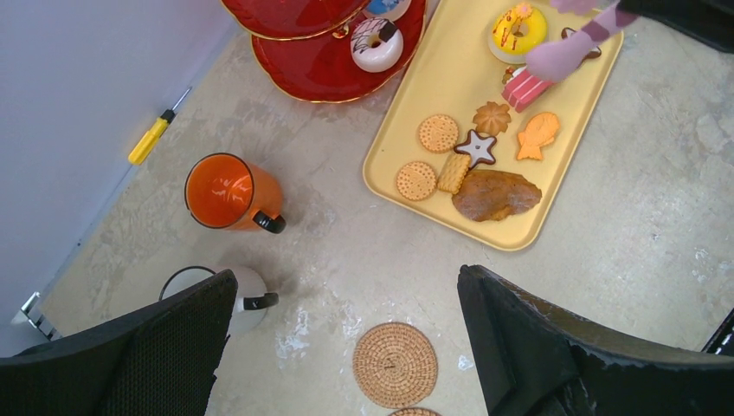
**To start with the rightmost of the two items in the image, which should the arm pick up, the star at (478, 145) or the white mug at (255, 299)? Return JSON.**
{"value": "the star"}

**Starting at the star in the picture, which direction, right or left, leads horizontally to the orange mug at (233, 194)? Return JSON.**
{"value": "left"}

